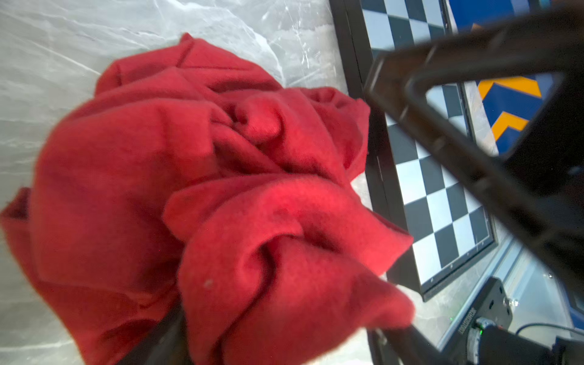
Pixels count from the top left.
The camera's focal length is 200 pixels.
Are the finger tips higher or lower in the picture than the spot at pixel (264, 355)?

higher

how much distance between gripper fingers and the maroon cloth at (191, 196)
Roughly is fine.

roughly 0.06 m

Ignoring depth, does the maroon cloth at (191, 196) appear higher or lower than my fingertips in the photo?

higher

